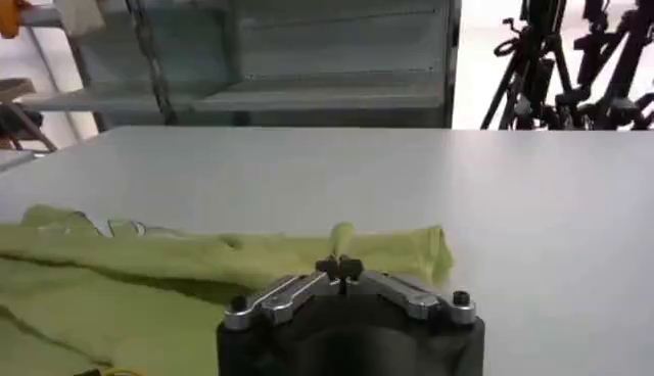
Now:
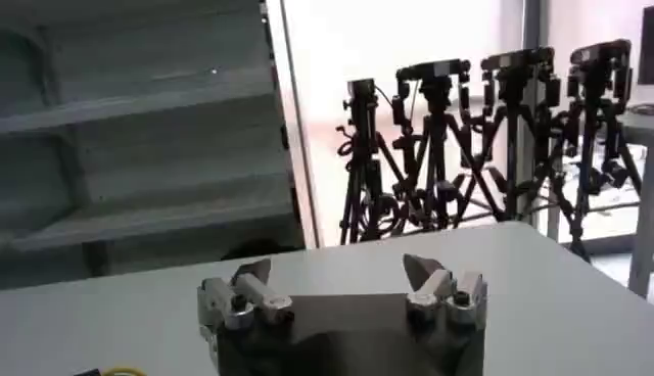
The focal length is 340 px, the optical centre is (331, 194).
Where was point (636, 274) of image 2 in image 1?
out of view
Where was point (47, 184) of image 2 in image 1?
[213, 57]
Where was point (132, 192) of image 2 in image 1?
[278, 74]
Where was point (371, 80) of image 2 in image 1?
out of view
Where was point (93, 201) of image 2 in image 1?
[245, 79]
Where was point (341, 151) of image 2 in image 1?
[498, 51]
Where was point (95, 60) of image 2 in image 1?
out of view
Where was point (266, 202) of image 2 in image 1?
[412, 94]
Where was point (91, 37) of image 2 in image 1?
out of view
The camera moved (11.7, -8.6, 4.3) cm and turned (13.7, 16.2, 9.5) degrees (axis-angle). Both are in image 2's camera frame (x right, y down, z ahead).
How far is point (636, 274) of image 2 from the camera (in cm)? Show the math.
In image 1: out of view, so can't triangulate
Depth by eye ≈ 111.4 cm
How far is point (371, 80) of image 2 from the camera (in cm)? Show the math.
In image 1: out of view, so can't triangulate
Depth by eye ≈ 99.9 cm
